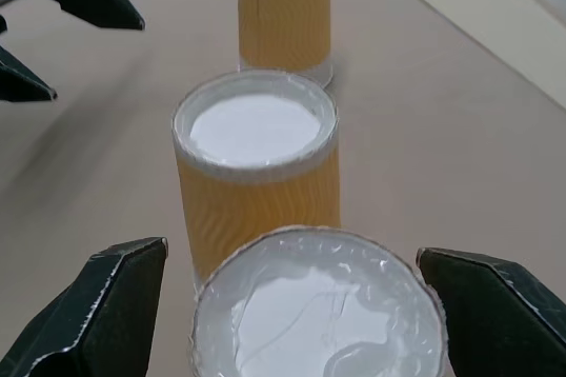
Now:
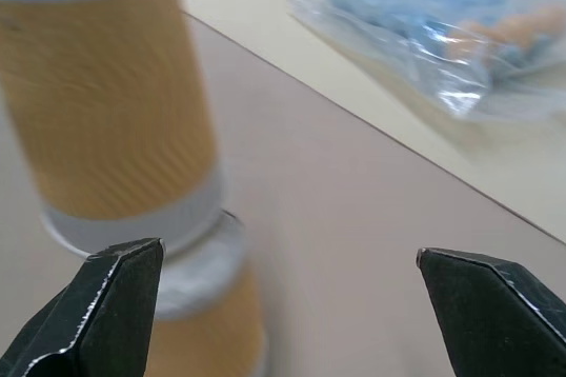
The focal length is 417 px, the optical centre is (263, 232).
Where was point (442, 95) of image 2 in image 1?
out of view
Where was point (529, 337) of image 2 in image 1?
on the gripper
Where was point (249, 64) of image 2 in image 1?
[452, 42]
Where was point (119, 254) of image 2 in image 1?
on the gripper
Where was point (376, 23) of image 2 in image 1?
out of view
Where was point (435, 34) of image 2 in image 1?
out of view
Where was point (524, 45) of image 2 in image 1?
out of view
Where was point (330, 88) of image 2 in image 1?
[564, 89]
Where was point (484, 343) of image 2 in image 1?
on the gripper
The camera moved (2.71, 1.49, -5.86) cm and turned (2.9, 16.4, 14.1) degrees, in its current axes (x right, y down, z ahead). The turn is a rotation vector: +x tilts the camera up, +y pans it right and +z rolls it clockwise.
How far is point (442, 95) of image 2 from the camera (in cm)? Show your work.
In image 1: out of view, so can't triangulate
Estimated depth ~ 34.7 cm
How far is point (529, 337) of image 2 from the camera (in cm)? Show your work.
In image 1: it moves with the camera, so can't triangulate
Estimated depth ~ 6.5 cm
